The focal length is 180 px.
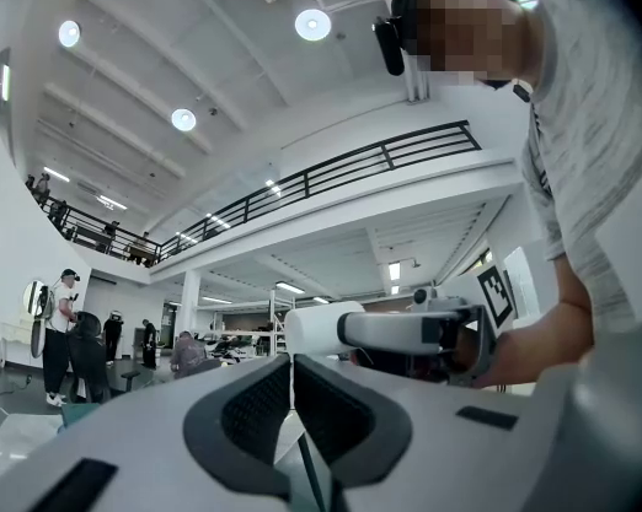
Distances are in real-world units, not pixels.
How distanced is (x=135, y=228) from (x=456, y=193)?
9654 millimetres

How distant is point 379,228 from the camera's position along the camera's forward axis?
2.935 metres

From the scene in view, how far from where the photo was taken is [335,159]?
288.3 centimetres

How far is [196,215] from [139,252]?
235.1 cm

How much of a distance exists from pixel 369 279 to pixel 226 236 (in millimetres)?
4002

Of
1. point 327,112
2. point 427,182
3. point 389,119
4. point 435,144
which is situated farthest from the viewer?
point 327,112

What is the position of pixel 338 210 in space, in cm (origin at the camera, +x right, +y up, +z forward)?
(22.5, 56.1, 227.9)

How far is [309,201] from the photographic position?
241.4 centimetres

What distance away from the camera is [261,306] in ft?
8.291

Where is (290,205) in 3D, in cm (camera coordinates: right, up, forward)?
(-40.8, 70.7, 251.5)

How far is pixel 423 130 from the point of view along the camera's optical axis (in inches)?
96.05

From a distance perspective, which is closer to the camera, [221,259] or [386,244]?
[221,259]

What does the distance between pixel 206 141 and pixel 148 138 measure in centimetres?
182.1

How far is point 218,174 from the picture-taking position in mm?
4173

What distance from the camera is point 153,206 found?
5.563 metres

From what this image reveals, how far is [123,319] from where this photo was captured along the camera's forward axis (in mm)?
3384

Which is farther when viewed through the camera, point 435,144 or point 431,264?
point 431,264

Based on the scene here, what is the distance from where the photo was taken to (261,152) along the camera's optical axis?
12.420 feet

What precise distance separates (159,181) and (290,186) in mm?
5510

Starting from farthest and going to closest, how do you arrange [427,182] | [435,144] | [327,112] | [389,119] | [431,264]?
[431,264], [327,112], [389,119], [435,144], [427,182]

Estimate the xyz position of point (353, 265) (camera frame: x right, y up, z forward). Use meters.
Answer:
(0.762, -0.227, 4.344)

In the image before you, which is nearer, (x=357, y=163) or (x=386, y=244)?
(x=357, y=163)

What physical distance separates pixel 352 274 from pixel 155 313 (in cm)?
630.5
